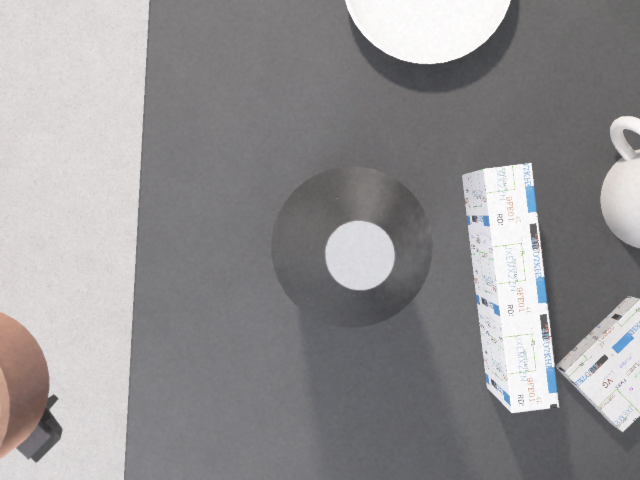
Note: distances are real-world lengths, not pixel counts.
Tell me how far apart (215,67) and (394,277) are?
0.34m

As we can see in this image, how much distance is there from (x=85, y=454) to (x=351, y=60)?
1.27m

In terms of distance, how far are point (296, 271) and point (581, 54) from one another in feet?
1.27

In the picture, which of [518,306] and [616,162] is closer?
[518,306]

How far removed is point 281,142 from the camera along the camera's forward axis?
621 millimetres

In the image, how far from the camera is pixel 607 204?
60.9 centimetres

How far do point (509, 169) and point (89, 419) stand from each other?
4.268ft

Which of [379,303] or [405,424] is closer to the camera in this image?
[379,303]

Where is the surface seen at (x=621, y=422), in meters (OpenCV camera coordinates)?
(0.253, 0.153, 0.604)

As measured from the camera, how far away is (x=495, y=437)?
631 millimetres

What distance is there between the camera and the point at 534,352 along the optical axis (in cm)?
54.5

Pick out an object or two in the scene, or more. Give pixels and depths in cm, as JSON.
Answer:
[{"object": "box", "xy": [510, 287], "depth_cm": 54.3}]

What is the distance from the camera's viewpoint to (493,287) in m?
0.56

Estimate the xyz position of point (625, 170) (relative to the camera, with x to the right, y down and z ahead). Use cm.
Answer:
(24.8, -5.7, 58.7)

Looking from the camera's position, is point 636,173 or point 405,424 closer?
point 636,173

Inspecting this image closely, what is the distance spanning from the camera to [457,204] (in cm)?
62.4

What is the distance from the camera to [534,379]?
0.55 m

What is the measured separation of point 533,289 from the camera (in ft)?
1.78
